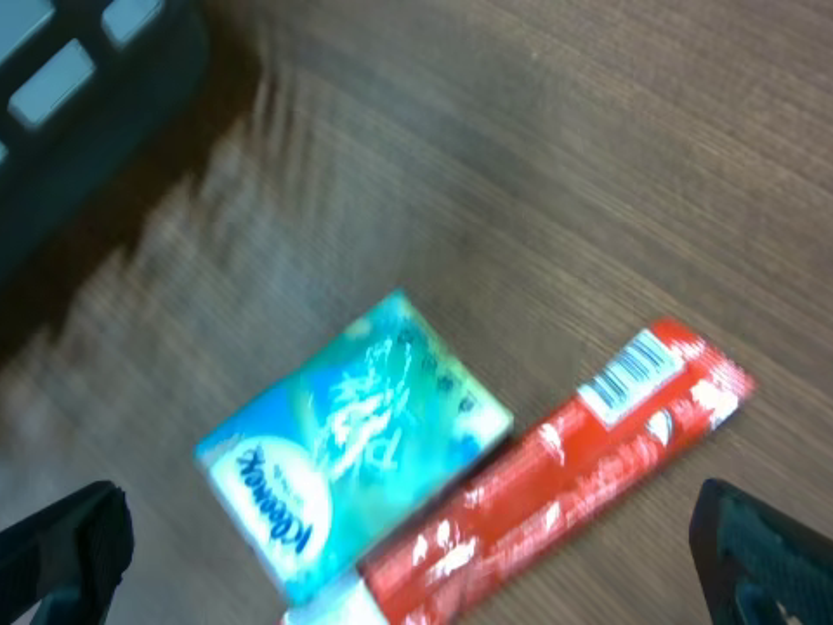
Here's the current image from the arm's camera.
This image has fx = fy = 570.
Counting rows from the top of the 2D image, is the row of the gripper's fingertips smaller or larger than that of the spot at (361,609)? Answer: smaller
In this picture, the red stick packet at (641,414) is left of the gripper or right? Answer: right
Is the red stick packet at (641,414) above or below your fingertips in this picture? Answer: above
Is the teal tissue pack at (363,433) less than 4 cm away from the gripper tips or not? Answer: no
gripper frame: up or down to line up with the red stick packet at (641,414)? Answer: down
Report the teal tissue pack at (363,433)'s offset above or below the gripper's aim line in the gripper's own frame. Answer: down 2.1 cm
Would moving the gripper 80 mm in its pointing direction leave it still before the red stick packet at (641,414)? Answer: no
